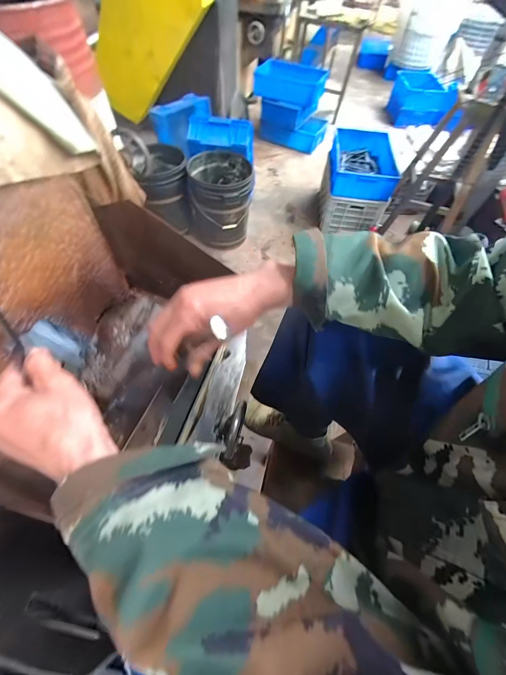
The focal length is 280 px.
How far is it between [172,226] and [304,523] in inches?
72.46

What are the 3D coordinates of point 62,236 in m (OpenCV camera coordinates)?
(-0.316, -0.167, 0.468)

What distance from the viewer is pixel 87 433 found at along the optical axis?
0.222 meters

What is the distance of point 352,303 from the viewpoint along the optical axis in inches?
12.24

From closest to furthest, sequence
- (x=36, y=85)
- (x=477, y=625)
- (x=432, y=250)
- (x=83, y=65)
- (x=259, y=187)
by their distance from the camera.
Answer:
(x=477, y=625) → (x=432, y=250) → (x=36, y=85) → (x=83, y=65) → (x=259, y=187)

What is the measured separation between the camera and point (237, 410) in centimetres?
55.9

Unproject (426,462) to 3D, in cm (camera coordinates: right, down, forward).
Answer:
(17.6, 12.6, 28.6)

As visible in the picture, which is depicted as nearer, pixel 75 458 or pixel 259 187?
pixel 75 458

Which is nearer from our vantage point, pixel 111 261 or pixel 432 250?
pixel 432 250

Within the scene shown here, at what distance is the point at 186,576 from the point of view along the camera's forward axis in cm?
17.9

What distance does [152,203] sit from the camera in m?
1.645

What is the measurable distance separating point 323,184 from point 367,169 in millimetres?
386

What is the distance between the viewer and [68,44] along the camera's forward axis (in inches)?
54.16

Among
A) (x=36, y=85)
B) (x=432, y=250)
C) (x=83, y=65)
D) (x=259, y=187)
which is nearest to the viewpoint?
(x=432, y=250)

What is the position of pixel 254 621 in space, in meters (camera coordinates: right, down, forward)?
(0.001, 0.172, 0.171)

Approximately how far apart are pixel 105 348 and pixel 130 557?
0.921ft

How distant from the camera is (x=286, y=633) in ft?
0.519

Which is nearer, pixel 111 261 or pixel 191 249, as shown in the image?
pixel 191 249

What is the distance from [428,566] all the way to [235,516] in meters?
0.174

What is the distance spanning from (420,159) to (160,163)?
1591 millimetres

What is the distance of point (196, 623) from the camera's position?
0.161m

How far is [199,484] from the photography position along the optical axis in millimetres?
224

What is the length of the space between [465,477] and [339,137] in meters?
2.209
